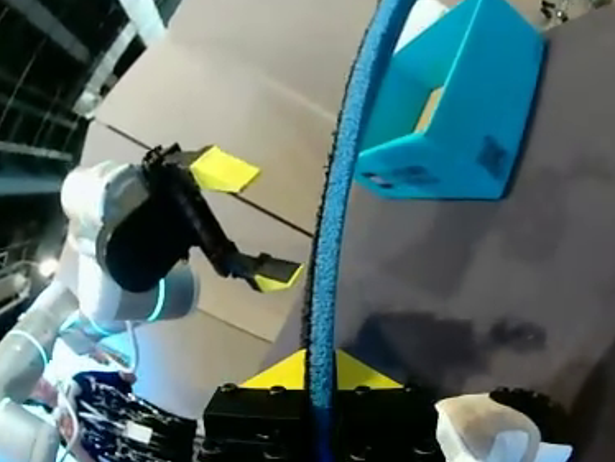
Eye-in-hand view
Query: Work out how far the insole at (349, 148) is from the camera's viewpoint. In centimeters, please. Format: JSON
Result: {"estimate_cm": 8.2}
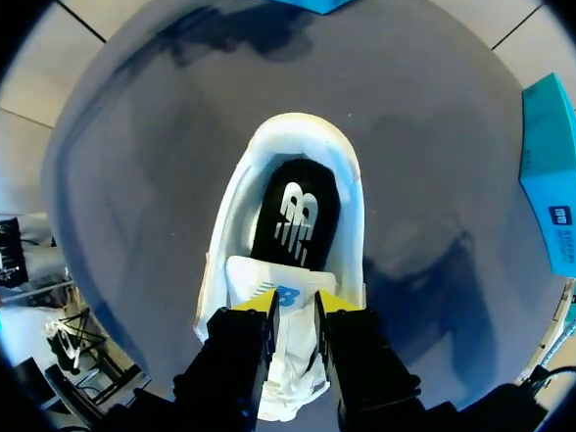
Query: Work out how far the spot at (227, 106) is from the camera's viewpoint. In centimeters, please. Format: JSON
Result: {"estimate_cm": 20.1}
